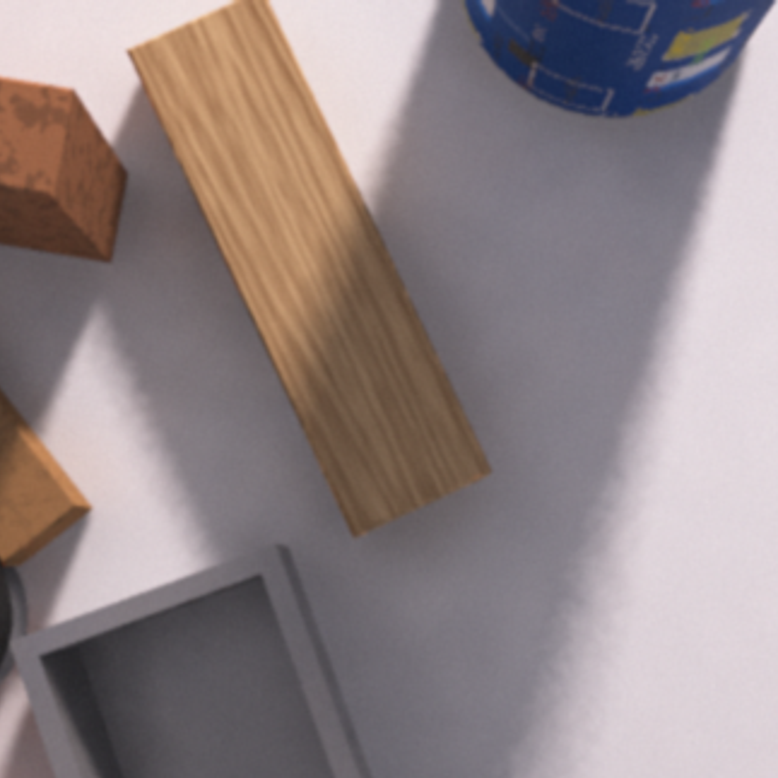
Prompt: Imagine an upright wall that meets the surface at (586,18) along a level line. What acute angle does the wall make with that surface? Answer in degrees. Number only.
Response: 0

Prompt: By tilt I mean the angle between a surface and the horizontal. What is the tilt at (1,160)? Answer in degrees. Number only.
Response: 0

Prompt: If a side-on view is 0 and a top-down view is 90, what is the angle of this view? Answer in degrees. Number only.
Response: 83

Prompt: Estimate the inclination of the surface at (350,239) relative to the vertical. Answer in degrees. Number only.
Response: 90

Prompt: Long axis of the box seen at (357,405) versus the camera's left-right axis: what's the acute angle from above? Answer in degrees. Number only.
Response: 65

